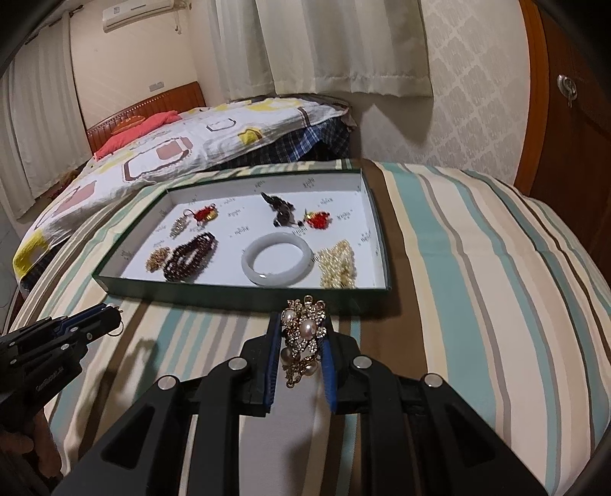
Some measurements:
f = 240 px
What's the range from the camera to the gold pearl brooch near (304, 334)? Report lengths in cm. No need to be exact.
11
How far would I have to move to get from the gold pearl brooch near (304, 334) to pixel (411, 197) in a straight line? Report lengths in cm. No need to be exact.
28
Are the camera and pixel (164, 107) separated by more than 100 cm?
Yes.
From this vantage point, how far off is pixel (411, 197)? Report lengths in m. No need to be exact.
0.29
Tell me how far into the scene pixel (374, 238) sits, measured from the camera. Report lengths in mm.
222
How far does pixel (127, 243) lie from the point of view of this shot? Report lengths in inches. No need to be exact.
11
